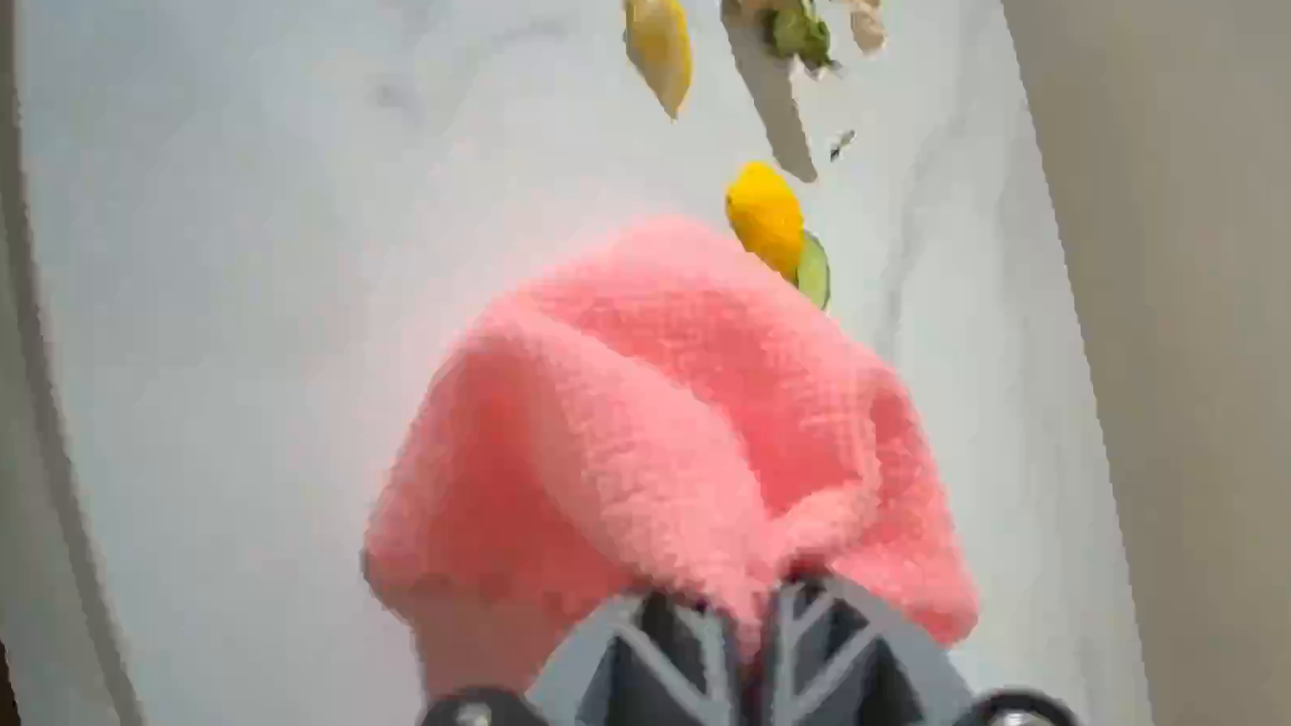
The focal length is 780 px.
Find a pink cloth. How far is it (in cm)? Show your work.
Location: (671, 412)
Edges: (388, 472), (919, 419)
Apparent span = √((919 - 388)² + (472 - 419)²) = 534 px
True span ≈ 8.7 cm
Distance from the camera = focal length · true span / apparent span = 780 · 8.7 / 534 = 12.7 cm
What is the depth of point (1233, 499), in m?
0.909
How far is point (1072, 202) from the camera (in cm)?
93.4
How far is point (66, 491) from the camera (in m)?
0.085
